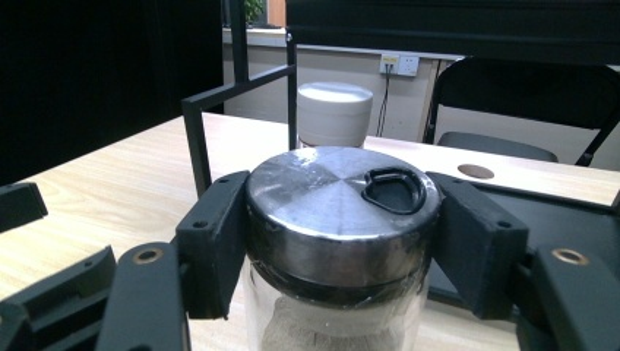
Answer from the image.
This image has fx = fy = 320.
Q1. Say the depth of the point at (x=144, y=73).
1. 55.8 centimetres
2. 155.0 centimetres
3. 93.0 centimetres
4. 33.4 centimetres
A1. 2. 155.0 centimetres

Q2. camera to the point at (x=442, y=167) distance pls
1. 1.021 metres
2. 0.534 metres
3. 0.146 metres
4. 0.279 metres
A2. 2. 0.534 metres

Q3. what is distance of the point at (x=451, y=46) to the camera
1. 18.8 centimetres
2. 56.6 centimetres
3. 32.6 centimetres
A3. 3. 32.6 centimetres

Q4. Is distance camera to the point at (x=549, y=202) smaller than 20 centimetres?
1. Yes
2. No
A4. 2. No

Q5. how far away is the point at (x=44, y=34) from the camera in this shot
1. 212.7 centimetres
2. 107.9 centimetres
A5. 2. 107.9 centimetres

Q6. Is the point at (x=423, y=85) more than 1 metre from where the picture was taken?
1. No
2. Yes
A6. 2. Yes

